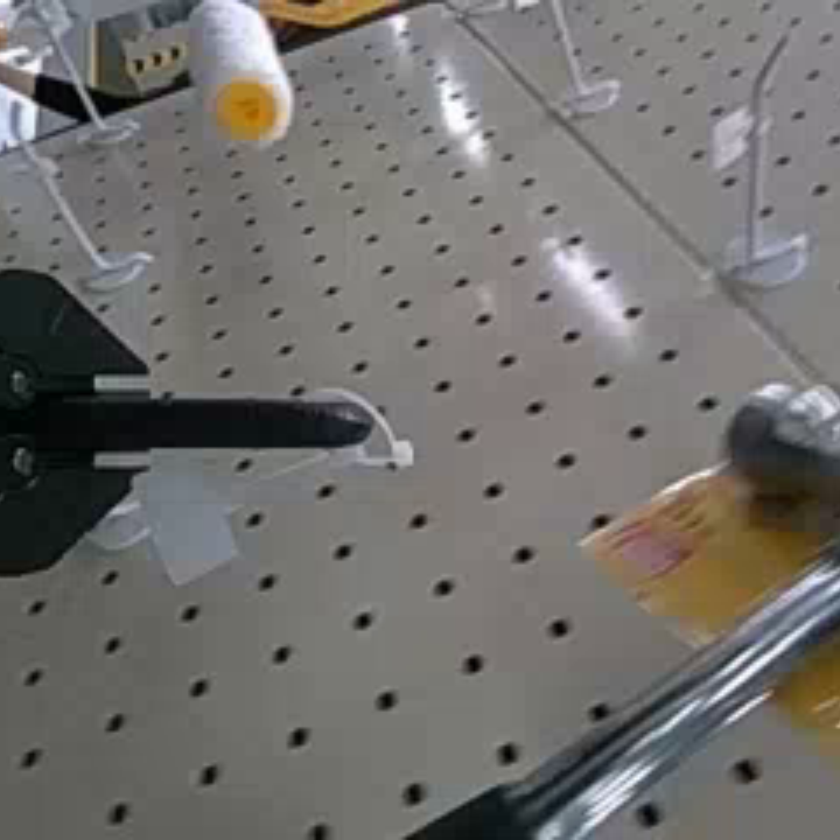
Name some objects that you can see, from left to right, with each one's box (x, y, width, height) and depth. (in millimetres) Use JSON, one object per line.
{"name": "metal pegboard hook", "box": [10, 102, 144, 192], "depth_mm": 415}
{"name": "white paint roller", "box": [189, 0, 105, 147], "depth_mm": 323}
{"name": "metal pegboard hook", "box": [550, 0, 70, 119], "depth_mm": 438}
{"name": "white price tag", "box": [714, 108, 38, 64], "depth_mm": 389}
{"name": "metal pegboard hook", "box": [714, 35, 94, 252], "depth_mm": 322}

